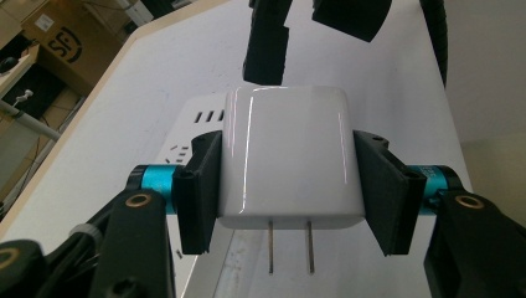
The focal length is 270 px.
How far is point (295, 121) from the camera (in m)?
0.088
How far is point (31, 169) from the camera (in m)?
1.961
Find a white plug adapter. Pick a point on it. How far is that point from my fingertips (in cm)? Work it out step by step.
Where the fingertips would meet: pixel (286, 166), depth ~ 11.4 cm
White plug adapter: pixel (290, 176), depth ~ 7.9 cm
Ahead = object depth - fingertip depth = 7.9 - 11.4 = -3.5 cm
Right of the fingertips ~ -0.1 cm
Down from the fingertips ~ 0.1 cm
Straight-line distance = sqrt(ahead**2 + right**2 + down**2) = sqrt((-3.5)**2 + (-0.1)**2 + 0.1**2) = 3.5 cm
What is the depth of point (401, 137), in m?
0.189
